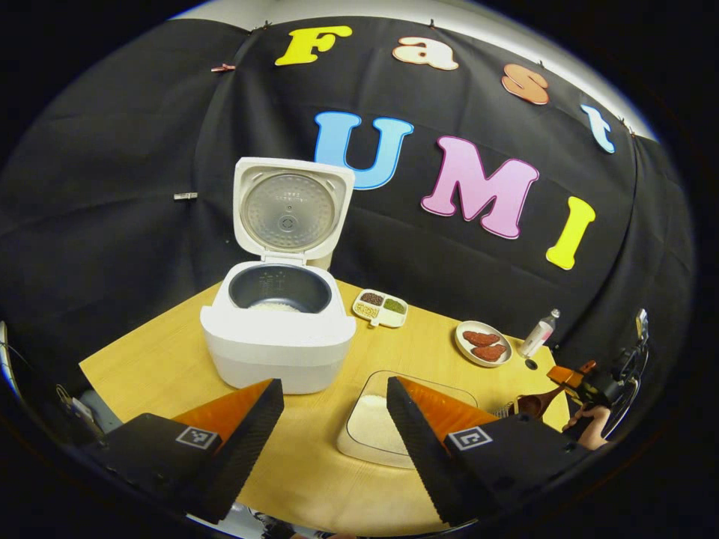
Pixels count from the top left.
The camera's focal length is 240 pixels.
- Which object, the spot at 423,349 or the white rice cooker at 278,337, has more distance to the camera?
= spot at 423,349
- What's the depth to the spot at 245,209? Report lengths in inches.
= 17.4
- Next, the distance between the white rice cooker at 278,337 and the spot at 295,303. Report lengths in inches.
= 10.7
- depth check: the spot at 377,347 vs the spot at 291,450, which is farther
= spot at 377,347
